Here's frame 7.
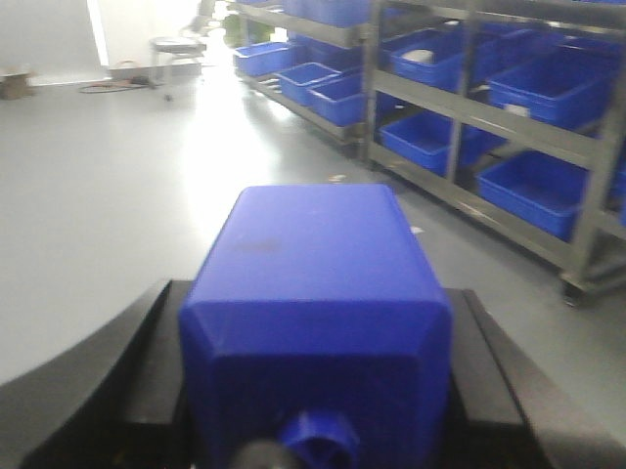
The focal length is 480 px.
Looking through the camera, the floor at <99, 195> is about 2.5 m away.
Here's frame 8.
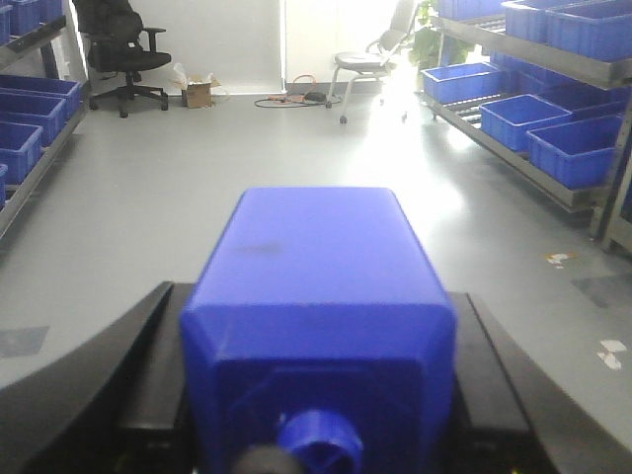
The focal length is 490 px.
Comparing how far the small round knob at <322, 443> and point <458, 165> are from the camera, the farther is point <458, 165>.
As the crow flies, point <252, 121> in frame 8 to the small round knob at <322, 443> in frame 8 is 3.6 m.
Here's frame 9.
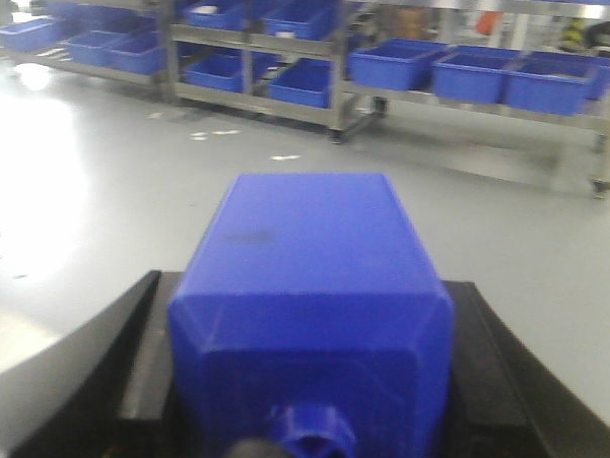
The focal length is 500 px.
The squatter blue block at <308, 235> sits 0.1 m from the camera.
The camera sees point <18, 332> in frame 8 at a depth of 1.6 m.
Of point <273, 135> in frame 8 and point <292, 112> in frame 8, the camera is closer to point <273, 135> in frame 8.
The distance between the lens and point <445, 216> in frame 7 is 2.1 m.
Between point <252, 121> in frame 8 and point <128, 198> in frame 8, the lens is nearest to point <128, 198> in frame 8.
